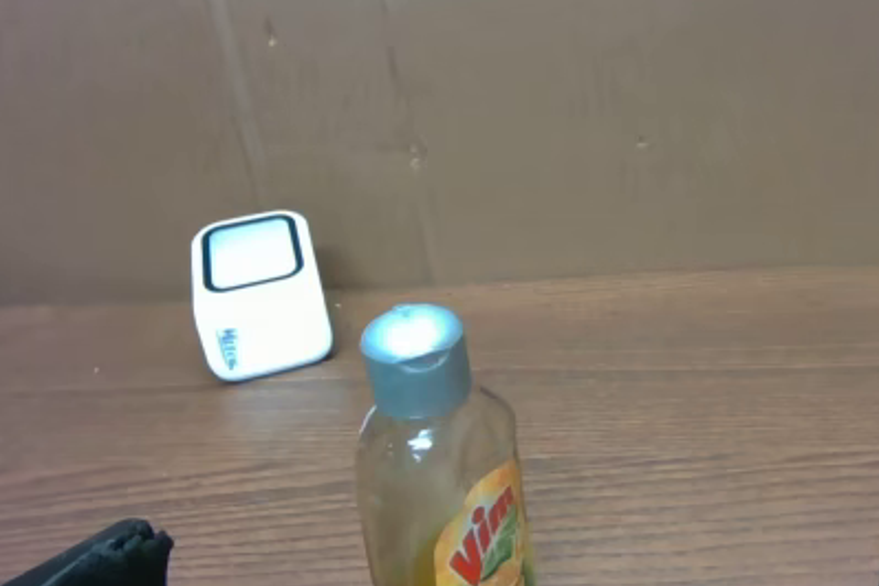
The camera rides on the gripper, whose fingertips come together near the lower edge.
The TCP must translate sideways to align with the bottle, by 3.2 centimeters left.
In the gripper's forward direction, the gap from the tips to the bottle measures 10.0 centimeters.
